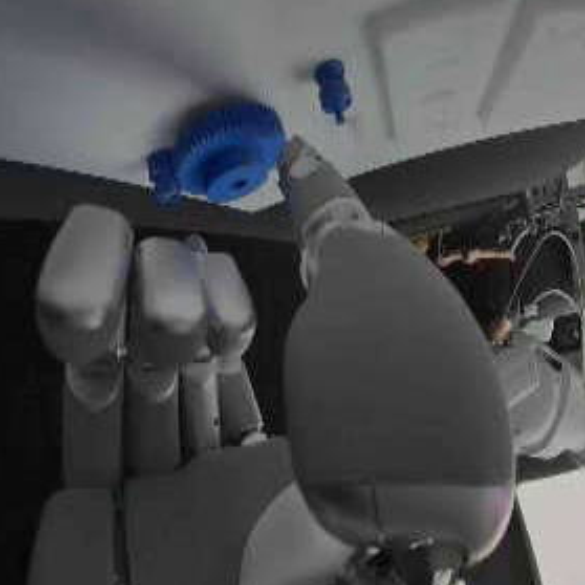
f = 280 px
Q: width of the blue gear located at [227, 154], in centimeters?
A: 4.1 cm.
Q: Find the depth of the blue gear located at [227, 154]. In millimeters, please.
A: 133 mm.
